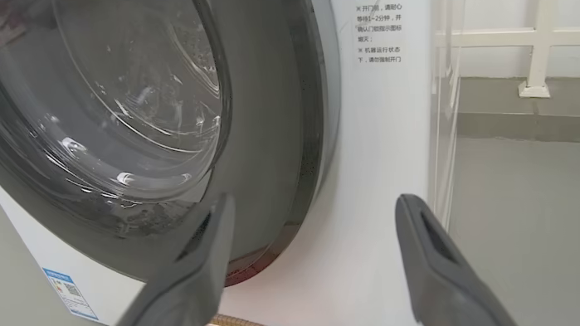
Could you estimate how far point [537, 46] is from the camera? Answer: About 1.050 m.
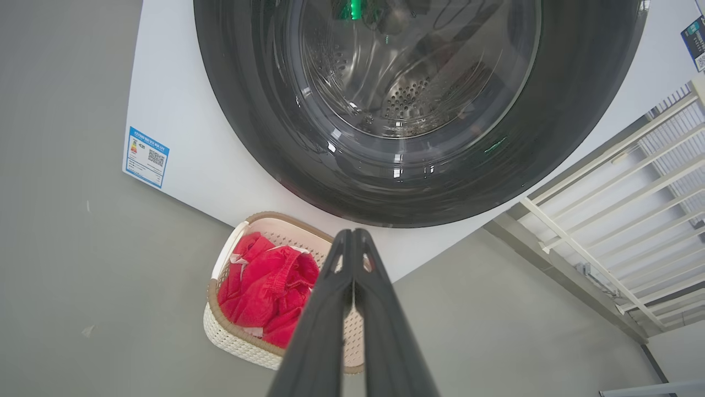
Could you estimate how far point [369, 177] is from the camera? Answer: About 0.463 m.
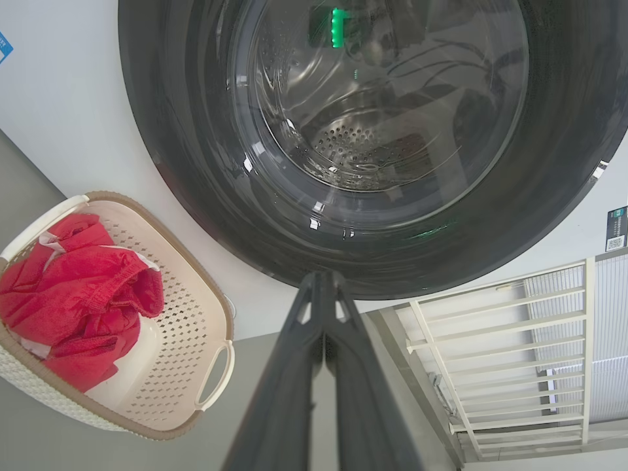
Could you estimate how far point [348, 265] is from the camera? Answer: About 0.465 m.
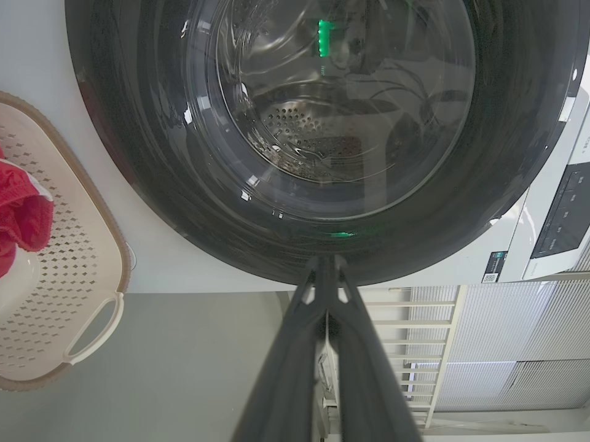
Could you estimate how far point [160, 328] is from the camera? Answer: About 0.792 m.
